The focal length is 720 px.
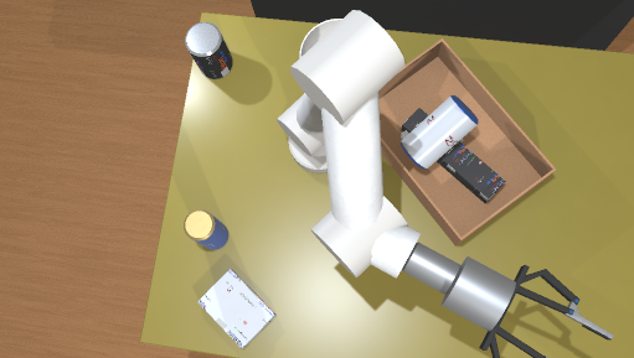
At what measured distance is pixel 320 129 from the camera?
105.7cm

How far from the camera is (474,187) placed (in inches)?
49.59

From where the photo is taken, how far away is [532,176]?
51.02 inches

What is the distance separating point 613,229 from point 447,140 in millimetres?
337

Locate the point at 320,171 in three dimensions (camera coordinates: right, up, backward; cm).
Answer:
(0.7, 1.4, -130.8)

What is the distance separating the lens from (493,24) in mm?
1848

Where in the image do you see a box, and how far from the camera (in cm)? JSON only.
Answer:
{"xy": [463, 165], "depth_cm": 126.9}

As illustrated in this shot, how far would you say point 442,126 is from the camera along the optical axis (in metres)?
1.20

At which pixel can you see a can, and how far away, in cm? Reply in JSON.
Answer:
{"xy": [439, 131], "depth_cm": 120.6}

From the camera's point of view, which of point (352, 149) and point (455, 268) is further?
point (455, 268)

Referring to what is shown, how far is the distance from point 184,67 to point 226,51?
3.205 feet

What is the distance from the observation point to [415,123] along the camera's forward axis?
1.29 meters

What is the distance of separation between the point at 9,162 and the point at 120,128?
0.37m

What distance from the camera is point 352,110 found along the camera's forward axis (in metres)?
0.76

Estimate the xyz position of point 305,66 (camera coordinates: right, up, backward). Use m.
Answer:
(-0.012, 0.117, -0.747)

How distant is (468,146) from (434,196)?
0.11m

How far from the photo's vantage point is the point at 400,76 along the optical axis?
1302 millimetres
